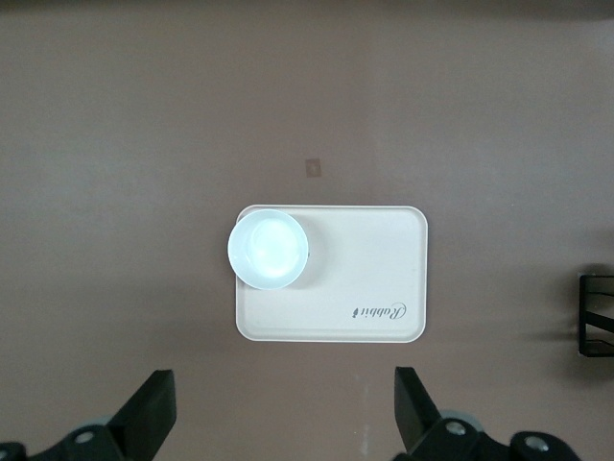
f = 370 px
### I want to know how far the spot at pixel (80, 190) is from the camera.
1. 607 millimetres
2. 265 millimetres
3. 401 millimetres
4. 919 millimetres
1

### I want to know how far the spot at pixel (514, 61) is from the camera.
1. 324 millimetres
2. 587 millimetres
2

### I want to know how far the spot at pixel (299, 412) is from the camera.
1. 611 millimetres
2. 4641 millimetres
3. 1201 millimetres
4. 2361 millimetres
1

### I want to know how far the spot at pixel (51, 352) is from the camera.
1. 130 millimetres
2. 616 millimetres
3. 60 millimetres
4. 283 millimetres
2

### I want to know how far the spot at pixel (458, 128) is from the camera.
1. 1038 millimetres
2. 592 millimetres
2

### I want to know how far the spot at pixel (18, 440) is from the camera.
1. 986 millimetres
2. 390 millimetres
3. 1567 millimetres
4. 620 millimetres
4

